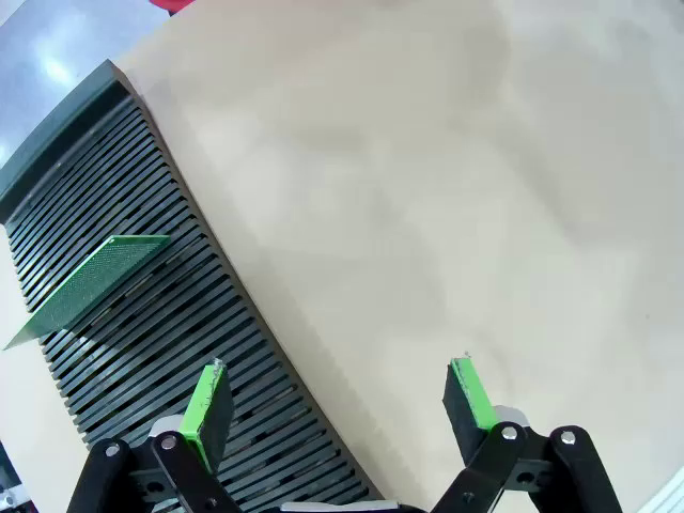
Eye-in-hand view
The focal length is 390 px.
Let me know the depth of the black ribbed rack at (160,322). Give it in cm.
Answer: 23.6 centimeters
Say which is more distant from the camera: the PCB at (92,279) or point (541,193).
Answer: point (541,193)
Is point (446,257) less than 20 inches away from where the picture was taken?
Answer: yes
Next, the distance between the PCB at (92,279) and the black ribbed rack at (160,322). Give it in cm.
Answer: 5.5 centimeters
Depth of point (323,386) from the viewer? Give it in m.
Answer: 0.243 meters
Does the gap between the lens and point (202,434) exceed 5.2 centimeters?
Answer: yes
